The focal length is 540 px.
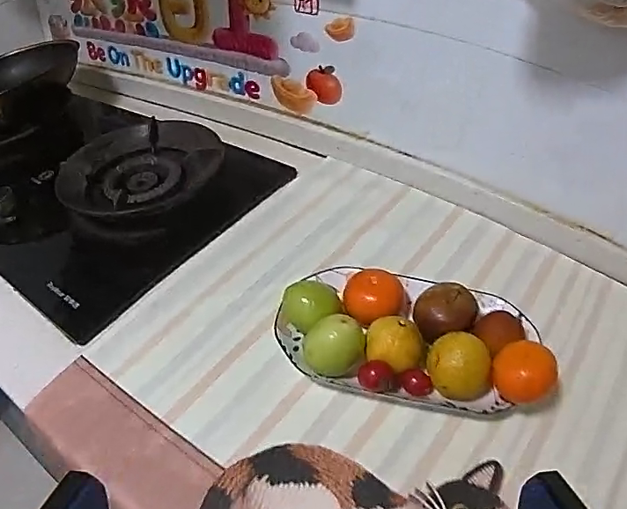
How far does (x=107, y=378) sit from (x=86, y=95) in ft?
2.508

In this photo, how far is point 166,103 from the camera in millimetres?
984

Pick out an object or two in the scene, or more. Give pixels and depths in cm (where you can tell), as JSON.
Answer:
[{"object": "pan", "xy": [3, 90]}, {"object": "gas hob", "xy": [105, 204], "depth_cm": 71.7}, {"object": "oval patterned plate", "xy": [471, 405], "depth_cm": 48.2}]

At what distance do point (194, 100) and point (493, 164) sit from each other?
543mm

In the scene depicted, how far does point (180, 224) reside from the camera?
707 millimetres

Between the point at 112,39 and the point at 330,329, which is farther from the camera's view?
the point at 112,39

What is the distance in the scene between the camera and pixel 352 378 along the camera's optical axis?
509 mm

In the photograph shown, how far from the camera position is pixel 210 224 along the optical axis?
2.320ft

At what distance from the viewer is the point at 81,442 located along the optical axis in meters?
0.471

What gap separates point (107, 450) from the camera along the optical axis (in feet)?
1.527

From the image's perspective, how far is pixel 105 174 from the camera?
76.8cm

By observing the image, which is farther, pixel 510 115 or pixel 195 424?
pixel 510 115

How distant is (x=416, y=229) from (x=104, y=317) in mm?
404

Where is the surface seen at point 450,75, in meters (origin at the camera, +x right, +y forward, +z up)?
(0.169, 0.636, 0.227)

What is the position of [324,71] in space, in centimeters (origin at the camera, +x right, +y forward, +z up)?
(1.6, 75.1, 26.5)

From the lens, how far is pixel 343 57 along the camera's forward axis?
2.352 feet

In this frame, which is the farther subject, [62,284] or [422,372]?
[62,284]

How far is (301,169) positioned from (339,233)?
0.156 meters
